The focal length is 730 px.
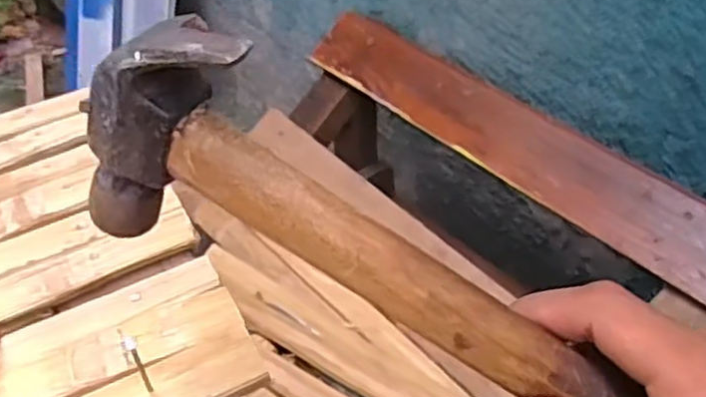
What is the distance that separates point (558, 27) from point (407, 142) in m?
0.39

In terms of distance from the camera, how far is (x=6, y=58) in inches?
82.09

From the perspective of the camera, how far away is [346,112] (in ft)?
3.17

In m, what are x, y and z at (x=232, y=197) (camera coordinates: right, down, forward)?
(-0.036, 0.000, 0.224)

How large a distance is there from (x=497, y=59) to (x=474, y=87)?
0.254 ft

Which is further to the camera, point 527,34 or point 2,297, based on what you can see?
point 527,34

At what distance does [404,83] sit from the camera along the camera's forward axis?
884mm

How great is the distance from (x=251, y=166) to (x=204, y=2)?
4.234ft

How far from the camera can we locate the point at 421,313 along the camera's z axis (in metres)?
0.22

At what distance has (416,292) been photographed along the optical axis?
0.22 metres

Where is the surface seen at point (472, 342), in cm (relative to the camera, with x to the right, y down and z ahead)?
(3.6, 4.3, 21.9)

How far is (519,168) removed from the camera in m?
0.77

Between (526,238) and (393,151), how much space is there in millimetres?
272

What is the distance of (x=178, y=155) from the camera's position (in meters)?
0.22

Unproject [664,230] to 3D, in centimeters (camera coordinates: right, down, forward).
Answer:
(29.7, 3.1, 67.9)

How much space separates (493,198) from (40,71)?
140.2cm

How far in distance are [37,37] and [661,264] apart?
6.442 ft

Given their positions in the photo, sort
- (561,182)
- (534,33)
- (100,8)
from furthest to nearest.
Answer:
1. (100,8)
2. (534,33)
3. (561,182)

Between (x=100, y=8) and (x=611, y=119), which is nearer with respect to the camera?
(x=611, y=119)

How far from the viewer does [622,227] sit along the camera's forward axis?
702mm

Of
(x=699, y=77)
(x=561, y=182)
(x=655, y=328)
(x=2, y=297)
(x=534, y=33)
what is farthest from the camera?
(x=534, y=33)

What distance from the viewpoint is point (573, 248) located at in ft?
3.08
